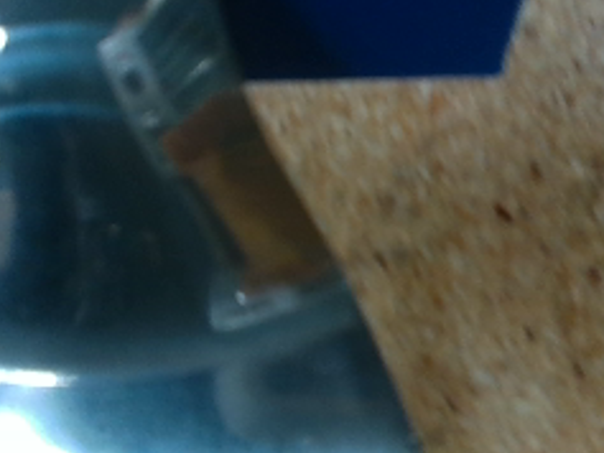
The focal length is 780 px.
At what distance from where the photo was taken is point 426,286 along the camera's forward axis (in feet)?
0.32

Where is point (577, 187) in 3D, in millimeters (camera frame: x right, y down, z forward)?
(34, -5, 96)

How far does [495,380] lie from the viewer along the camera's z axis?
0.313 feet

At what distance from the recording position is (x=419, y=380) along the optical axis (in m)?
0.10

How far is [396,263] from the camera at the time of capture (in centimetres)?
9.9

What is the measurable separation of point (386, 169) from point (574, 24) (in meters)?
0.03

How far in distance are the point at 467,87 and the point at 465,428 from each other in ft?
0.14

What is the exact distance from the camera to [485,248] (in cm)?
9.7

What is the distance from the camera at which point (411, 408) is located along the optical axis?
9.7 centimetres

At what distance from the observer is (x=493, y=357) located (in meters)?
0.10

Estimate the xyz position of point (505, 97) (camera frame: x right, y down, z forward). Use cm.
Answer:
(2.6, -1.6, 9.8)

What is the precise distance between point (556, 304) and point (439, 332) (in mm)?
14

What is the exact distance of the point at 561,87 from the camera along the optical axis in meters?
0.10

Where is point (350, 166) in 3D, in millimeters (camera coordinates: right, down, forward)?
(6, -8, 101)

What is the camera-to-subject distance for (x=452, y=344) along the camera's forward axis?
97 millimetres

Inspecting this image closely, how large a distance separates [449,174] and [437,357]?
23mm

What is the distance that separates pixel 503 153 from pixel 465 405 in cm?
3.1
